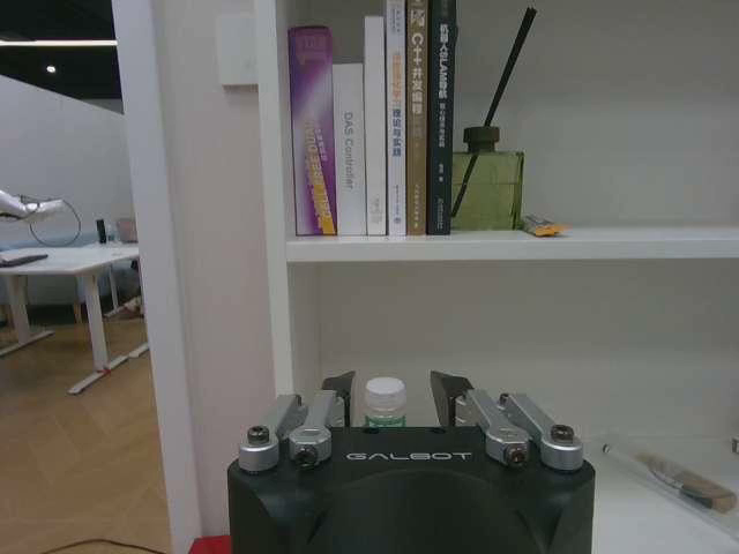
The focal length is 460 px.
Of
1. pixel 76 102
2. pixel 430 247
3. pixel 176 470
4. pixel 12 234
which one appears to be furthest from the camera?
pixel 76 102

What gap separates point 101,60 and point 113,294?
9.231 feet

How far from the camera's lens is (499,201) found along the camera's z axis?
52.5 cm

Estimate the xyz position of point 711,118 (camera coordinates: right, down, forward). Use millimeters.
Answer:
(476, -230, 628)

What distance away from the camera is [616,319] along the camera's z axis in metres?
0.687

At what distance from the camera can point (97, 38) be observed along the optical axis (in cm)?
503.1

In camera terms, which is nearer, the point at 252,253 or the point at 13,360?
the point at 252,253

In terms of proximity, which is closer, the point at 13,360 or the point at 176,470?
the point at 176,470

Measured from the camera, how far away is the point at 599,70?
61.6 cm

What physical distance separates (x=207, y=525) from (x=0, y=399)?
258.6 centimetres

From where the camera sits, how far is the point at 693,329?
2.264 ft

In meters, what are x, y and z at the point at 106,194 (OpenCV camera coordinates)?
(-2.941, -0.988, 5.021)

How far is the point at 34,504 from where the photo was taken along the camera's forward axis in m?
1.711

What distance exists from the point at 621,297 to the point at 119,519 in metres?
1.797

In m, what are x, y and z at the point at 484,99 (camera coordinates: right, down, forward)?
(0.157, -0.254, 0.625)

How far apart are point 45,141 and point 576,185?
505.9 centimetres

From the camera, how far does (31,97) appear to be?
4116 mm

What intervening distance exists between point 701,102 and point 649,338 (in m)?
0.345

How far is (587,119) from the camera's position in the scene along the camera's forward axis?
629mm

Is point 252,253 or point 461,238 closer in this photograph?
point 461,238

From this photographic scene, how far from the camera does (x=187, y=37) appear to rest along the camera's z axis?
61.6 cm

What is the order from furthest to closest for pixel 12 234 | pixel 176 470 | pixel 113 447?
1. pixel 12 234
2. pixel 113 447
3. pixel 176 470

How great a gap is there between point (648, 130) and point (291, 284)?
1.793 feet
